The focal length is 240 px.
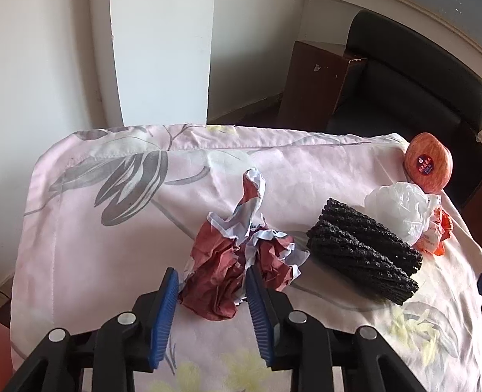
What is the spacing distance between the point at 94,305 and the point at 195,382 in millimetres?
77

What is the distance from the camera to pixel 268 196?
0.667 ft

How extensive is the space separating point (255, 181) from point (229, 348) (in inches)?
3.79

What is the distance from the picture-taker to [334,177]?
0.240 m

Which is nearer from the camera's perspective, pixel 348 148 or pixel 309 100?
pixel 348 148

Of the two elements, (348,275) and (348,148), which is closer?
(348,275)

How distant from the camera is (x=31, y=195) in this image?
0.504 feet

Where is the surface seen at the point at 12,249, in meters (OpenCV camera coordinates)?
(-0.621, 0.135, 0.415)

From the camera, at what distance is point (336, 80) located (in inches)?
23.92

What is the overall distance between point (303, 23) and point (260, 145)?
145.4cm

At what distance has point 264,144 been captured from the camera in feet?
0.786

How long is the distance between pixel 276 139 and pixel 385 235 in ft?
0.482

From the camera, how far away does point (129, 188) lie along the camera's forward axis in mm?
182

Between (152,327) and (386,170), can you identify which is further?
(386,170)

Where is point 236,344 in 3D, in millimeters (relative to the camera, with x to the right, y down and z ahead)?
(0, 85, 119)

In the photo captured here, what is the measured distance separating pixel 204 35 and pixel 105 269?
0.568 m

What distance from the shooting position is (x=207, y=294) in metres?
0.116

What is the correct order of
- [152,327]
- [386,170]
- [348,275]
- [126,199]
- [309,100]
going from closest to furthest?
[152,327] → [348,275] → [126,199] → [386,170] → [309,100]

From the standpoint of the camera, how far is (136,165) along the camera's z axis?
0.195m

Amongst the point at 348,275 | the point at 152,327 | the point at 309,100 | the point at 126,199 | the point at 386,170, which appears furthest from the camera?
the point at 309,100

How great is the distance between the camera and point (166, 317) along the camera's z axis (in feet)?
0.267

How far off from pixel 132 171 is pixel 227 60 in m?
0.943

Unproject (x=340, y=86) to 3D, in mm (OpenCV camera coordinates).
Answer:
(299, -326, 610)
